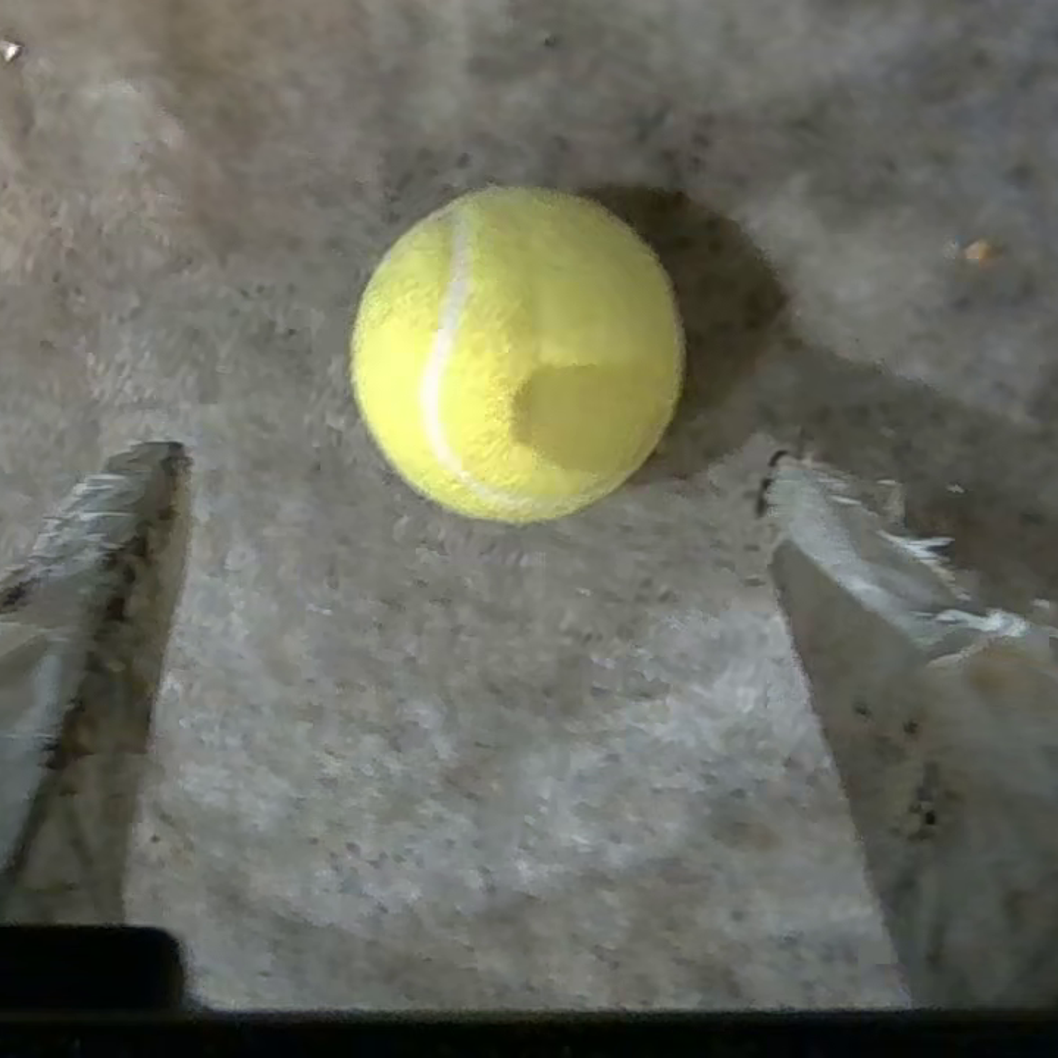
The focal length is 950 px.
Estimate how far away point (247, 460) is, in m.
0.275
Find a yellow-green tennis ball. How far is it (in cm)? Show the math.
Location: (517, 340)
Edge pixels: (516, 188), (516, 522)
Apparent size = 522 − 188 = 334 px
Real size ≈ 6.3 cm
Depth = focal length × real size / apparent size = 950 × 6.3 / 334 = 17.9 cm
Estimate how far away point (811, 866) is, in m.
0.237
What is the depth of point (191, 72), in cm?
24.3
